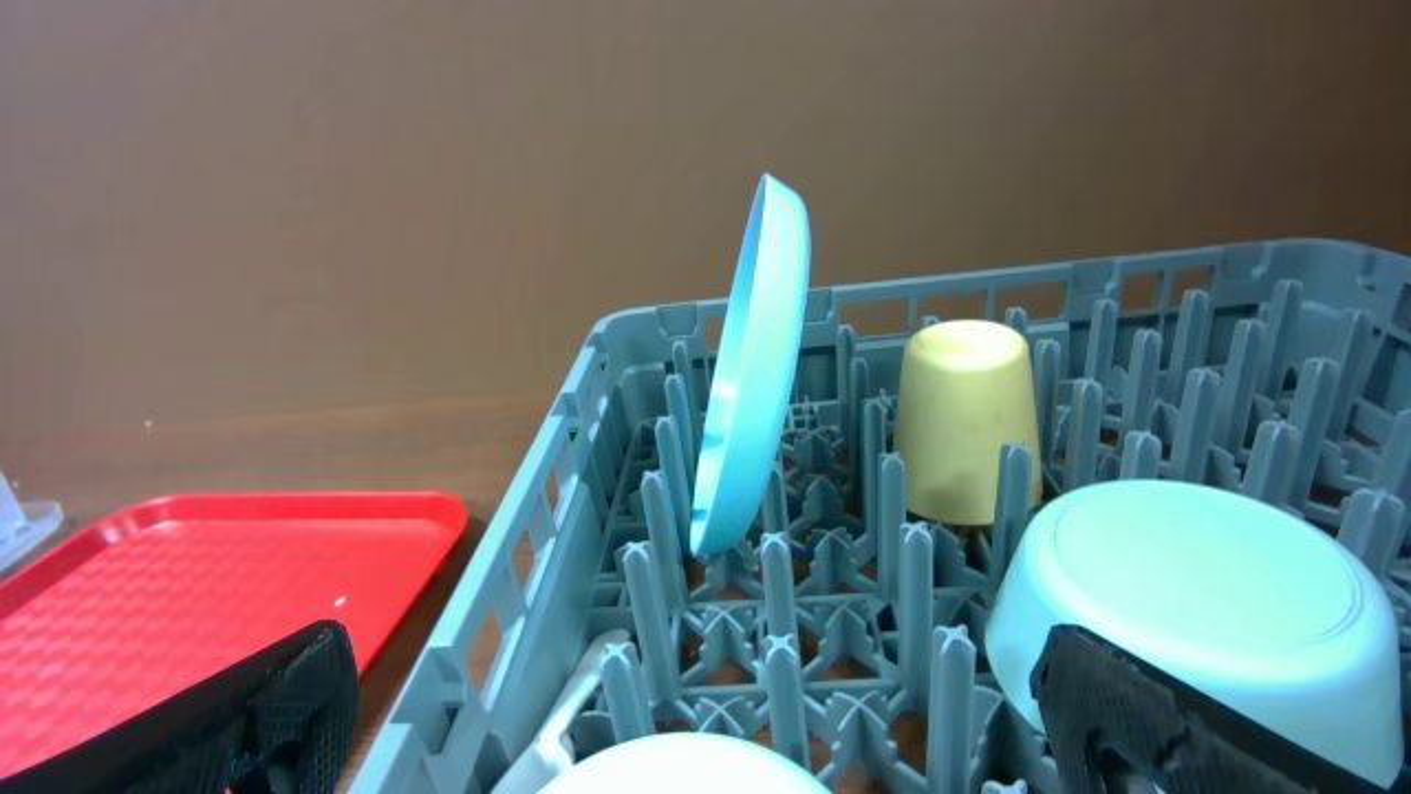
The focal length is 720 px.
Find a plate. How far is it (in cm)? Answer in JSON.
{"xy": [750, 376], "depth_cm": 25.5}
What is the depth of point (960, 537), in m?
0.332
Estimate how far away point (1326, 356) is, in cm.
41.7
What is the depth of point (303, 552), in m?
0.457
